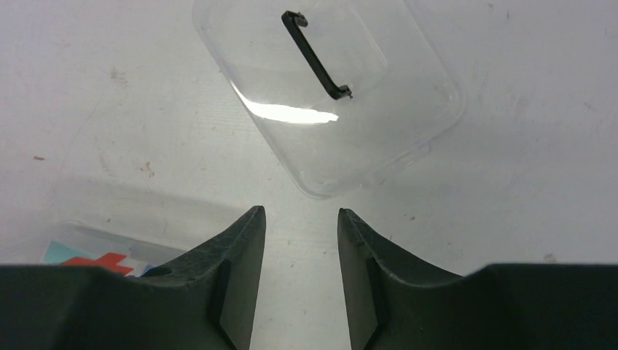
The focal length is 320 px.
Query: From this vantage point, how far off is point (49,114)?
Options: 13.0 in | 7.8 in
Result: 13.0 in
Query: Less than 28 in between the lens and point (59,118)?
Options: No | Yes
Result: Yes
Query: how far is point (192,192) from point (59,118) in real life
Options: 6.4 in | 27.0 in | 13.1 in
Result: 6.4 in
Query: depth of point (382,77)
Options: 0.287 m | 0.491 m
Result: 0.287 m
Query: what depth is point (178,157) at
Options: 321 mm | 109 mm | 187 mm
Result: 321 mm
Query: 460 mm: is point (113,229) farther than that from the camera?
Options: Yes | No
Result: No
